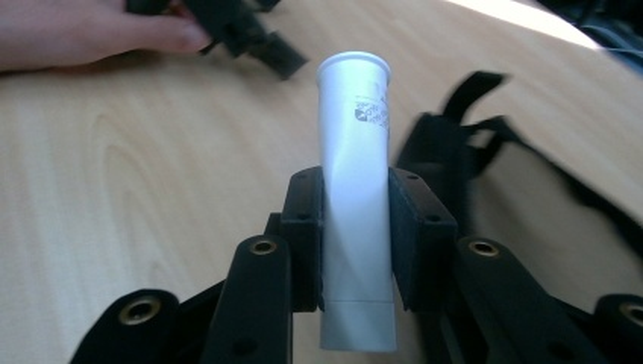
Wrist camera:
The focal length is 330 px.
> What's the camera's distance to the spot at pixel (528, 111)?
287 millimetres
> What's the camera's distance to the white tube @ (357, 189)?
94 millimetres
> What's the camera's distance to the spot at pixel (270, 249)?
72 millimetres
